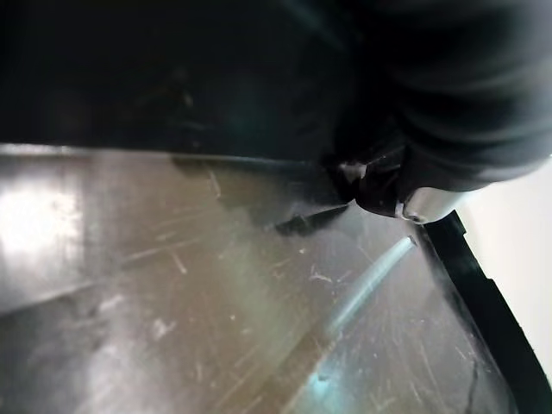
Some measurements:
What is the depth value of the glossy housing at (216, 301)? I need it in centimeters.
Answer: 5.9 cm
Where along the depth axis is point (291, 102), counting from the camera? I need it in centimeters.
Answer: 6.9 cm
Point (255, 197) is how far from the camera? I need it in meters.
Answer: 0.082 m
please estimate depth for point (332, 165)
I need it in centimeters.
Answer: 11.5 cm
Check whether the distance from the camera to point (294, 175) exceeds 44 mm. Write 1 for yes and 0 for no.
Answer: 1
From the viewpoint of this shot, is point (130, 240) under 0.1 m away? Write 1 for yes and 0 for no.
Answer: 1
